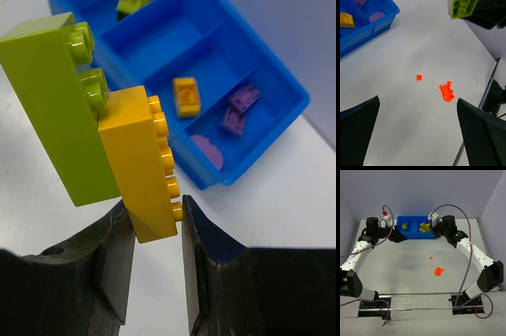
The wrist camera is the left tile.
Prompt: The green brick at [55, 105] is how far from the yellow brick at [142, 165]?
Response: 3.7 cm

Prompt: Report the point-to-point distance between the surface at [230, 178] and the surface at [306, 163].
Response: 21.4 cm

Prompt: From the viewpoint of this shot, is the surface at [306, 163] under 93 cm away? Return a boolean.
Response: True

Prompt: How far away from the viewer does the green brick at [55, 105] sit?
Response: 8.6 cm

Prompt: Give the depth of the yellow brick at [142, 165] relative to the camera.
Response: 10.5 cm

Prompt: So how far away from us is the surface at [198, 218] in this picture?
Response: 10.6 cm

